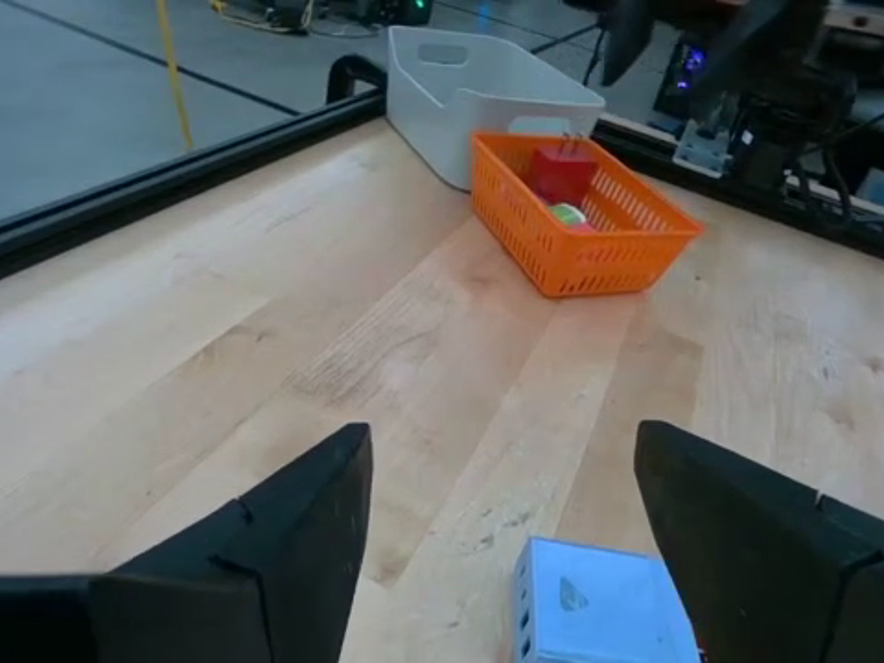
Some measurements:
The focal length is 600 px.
State the lateral offset of the orange basket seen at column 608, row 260 with respect to the gripper tips.
3.6 inches right
If I'm looking through this camera, how far away is the orange basket?
roughly 14.8 inches
